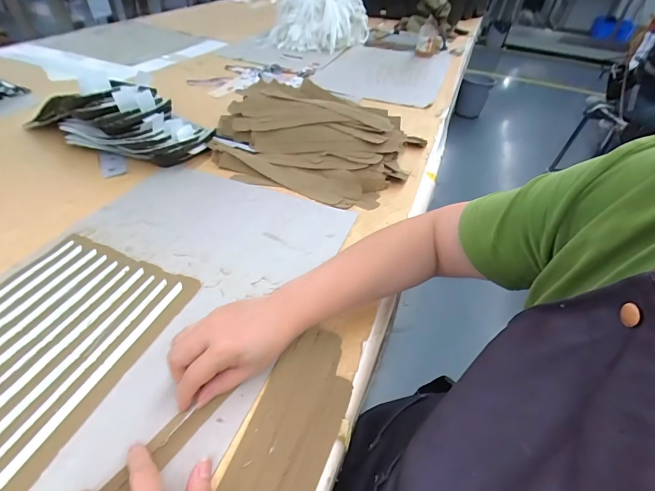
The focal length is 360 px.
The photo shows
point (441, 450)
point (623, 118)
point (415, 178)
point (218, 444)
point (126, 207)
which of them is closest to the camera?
point (441, 450)

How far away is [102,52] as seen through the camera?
124.4 cm

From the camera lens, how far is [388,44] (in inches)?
52.70

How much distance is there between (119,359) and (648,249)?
439 mm

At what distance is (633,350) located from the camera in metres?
0.170

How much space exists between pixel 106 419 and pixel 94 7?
2519mm

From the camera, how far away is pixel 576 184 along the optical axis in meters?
0.249

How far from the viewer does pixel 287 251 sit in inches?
19.57

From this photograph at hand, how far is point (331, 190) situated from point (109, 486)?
45.8 cm

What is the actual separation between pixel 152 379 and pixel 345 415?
190mm

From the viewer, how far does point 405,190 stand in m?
0.633

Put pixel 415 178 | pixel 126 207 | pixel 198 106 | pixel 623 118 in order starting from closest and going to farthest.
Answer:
pixel 126 207
pixel 415 178
pixel 198 106
pixel 623 118

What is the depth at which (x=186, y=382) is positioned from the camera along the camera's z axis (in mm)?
311

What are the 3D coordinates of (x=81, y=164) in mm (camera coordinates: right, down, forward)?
(-423, -138, 621)

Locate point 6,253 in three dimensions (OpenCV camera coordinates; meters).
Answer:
(-0.412, 0.010, 0.462)

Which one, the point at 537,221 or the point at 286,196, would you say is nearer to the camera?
the point at 537,221

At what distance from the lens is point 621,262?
210 millimetres

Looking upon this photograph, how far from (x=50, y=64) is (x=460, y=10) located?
1.537 meters

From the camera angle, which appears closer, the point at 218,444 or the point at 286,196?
the point at 218,444

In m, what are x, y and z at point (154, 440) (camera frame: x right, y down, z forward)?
(-0.149, 0.168, 0.309)

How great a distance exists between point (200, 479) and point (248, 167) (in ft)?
1.596

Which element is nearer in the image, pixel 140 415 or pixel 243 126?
pixel 140 415

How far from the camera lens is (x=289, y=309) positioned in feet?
1.102
